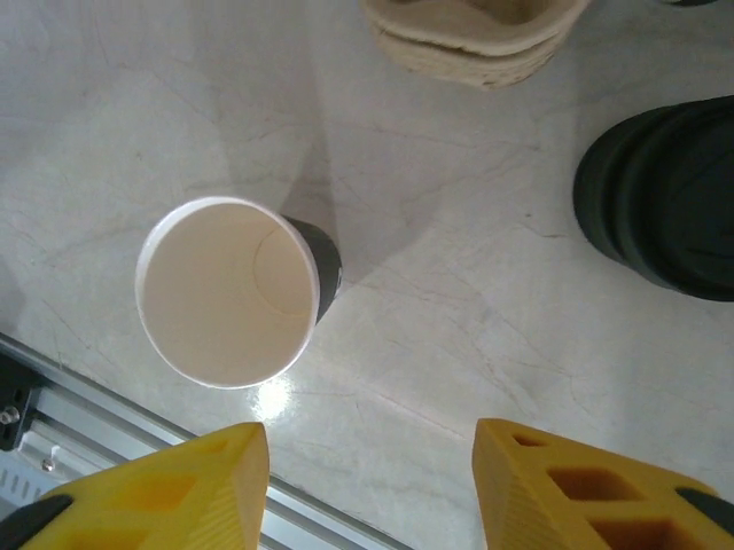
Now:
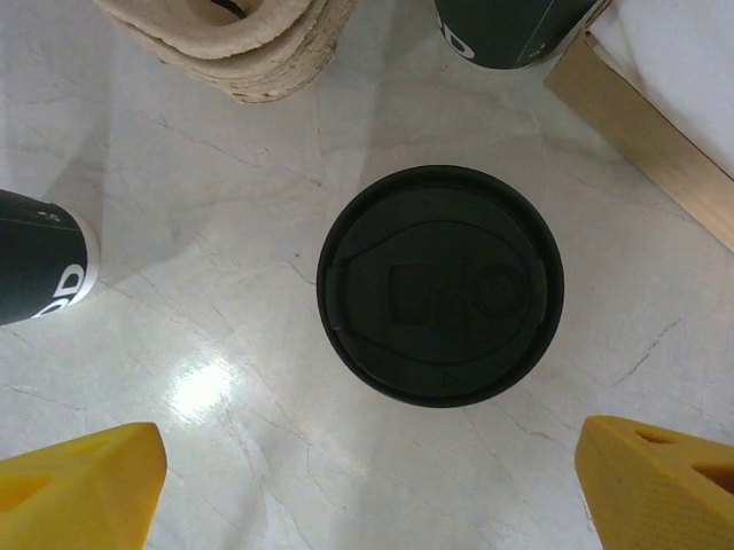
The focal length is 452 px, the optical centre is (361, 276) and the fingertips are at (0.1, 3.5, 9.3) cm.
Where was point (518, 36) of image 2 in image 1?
out of view
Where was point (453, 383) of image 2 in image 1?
out of view
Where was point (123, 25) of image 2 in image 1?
[406, 45]
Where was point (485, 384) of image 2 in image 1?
out of view
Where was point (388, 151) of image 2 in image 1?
[596, 105]
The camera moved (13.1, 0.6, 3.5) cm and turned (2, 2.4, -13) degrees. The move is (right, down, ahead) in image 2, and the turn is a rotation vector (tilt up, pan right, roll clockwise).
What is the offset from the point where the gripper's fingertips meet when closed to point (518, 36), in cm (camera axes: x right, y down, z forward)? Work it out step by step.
Match in image 1: out of view, so can't triangulate
Depth by eye ≈ 17.3 cm
Right of the camera = (x - centre x) × depth / focal length = (518 - 361) × 17.3 / 452 = 6.0 cm
Down from the camera = (y - centre y) × depth / focal length = (36 - 276) × 17.3 / 452 = -9.2 cm
Offset = (right, down, depth) - fingertips = (6.0, -9.2, 17.3) - (0.1, 3.5, 9.3) = (5.9, -12.7, 8.0) cm
Between the fingers? no
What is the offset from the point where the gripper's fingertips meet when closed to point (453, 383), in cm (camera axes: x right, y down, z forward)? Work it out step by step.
Match in image 1: out of view, so can't triangulate
Depth by eye ≈ 15.4 cm
Right of the camera = (x - centre x) × depth / focal length = (453 - 361) × 15.4 / 452 = 3.1 cm
Down from the camera = (y - centre y) × depth / focal length = (383 - 276) × 15.4 / 452 = 3.6 cm
Offset = (right, down, depth) - fingertips = (3.1, 3.6, 15.4) - (0.1, 3.5, 9.3) = (3.0, 0.1, 6.1) cm
Between the fingers? no
